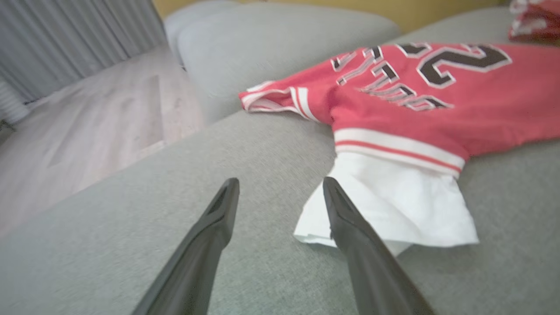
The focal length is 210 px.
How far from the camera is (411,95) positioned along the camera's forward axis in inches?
8.86

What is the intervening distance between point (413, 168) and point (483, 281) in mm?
75

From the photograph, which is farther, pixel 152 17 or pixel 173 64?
pixel 152 17

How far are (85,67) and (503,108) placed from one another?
3749 mm

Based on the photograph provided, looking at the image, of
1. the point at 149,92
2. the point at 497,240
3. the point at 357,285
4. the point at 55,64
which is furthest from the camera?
the point at 55,64

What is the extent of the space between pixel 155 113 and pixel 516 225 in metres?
1.541

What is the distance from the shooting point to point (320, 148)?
8.26 inches

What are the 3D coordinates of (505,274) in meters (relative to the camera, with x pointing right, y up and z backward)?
(0.129, -0.061, -0.114)

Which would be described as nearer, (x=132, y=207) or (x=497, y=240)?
(x=497, y=240)

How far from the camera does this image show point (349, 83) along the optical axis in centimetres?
26.1

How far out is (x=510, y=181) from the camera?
0.145 metres

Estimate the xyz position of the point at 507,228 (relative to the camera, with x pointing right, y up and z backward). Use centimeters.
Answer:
(14.3, -3.9, -12.7)

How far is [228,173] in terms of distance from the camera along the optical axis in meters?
0.220

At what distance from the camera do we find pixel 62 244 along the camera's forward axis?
0.219 meters

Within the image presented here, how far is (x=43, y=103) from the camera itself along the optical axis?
226.8 cm

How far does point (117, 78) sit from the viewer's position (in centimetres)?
217.0

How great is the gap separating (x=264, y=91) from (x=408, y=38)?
303mm

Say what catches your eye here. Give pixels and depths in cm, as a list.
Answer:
- pale wooden floor [87, 131]: 137.7 cm
- white inner sleeve [393, 205]: 14.1 cm
